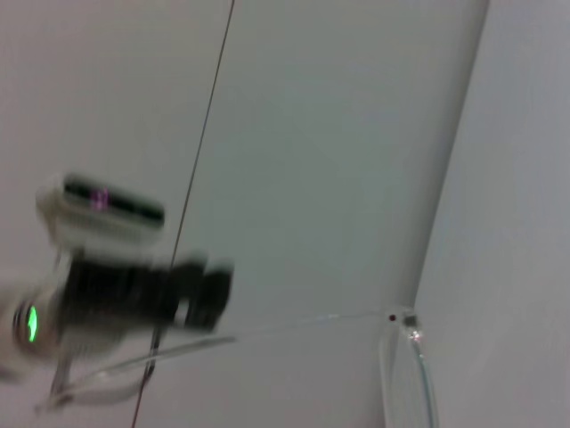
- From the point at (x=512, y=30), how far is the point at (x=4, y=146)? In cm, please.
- 63.4cm.
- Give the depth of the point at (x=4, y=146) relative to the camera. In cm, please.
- 62.4cm.
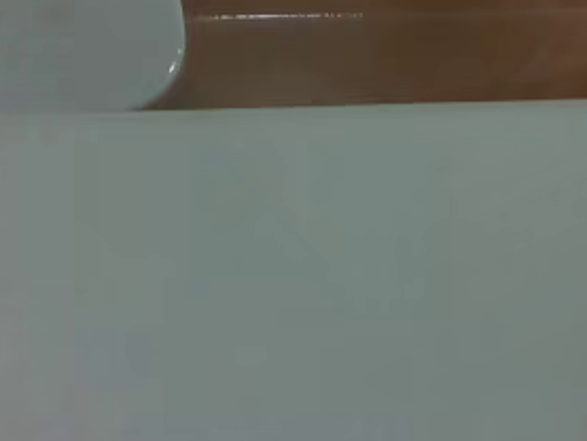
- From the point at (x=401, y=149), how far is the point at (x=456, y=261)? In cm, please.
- 1.8cm.
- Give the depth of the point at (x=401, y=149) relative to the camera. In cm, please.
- 18.6cm.
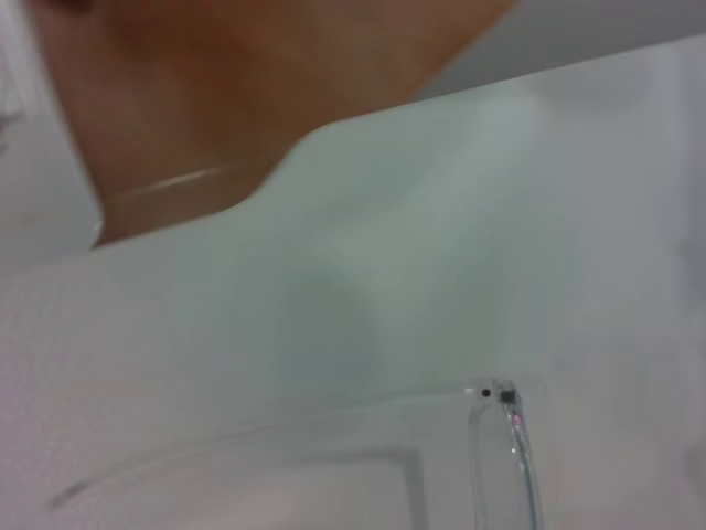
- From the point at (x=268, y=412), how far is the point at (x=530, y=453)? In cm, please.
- 12.2cm.
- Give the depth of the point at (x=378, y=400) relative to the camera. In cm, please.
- 26.2cm.
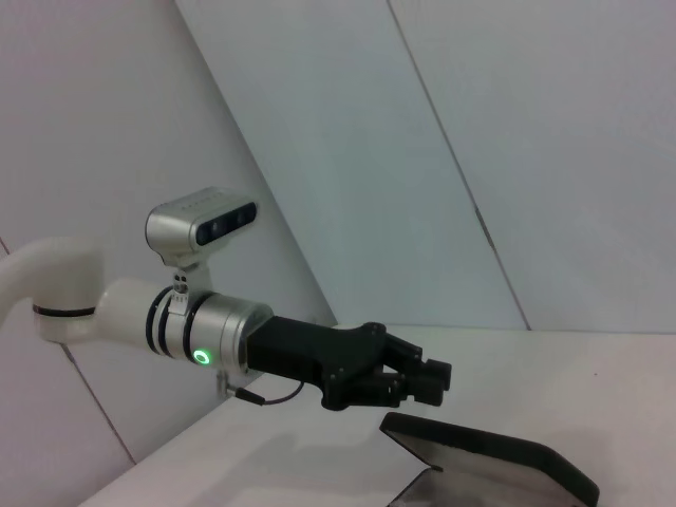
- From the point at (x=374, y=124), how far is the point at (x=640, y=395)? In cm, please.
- 39.4cm.
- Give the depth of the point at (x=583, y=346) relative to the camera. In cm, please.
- 63.1cm.
